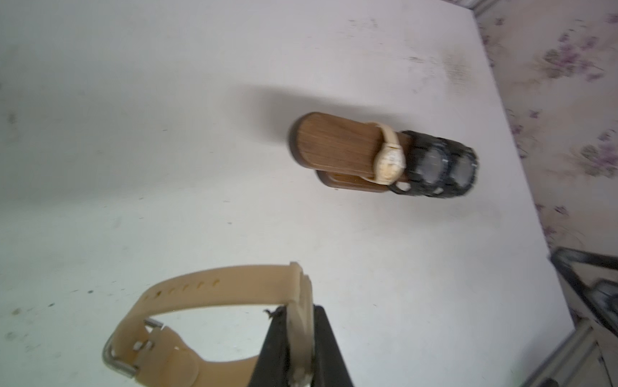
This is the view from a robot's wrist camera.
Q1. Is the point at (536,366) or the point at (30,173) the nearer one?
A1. the point at (30,173)

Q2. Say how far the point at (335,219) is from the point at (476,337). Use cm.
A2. 29.9 centimetres

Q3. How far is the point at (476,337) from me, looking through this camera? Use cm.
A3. 39.4 centimetres

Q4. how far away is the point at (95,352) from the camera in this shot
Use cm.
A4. 19.1 centimetres

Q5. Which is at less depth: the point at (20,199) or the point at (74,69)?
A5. the point at (20,199)

